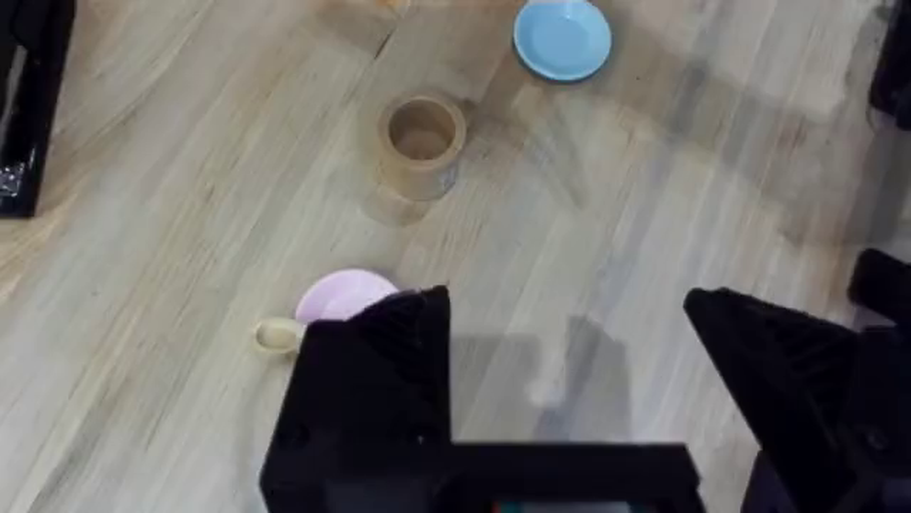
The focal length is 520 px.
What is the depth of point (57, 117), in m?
0.385
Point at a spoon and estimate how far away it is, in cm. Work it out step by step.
Location: (278, 335)
Endpoints: (279, 318), (279, 354)
Size in pixels = 354 - 318 = 36 px
Physical size ≈ 2.4 cm
Depth = focal length × physical size / size in pixels = 520 × 2.4 / 36 = 34.7 cm
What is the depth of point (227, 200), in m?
0.379
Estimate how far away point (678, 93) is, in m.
0.423
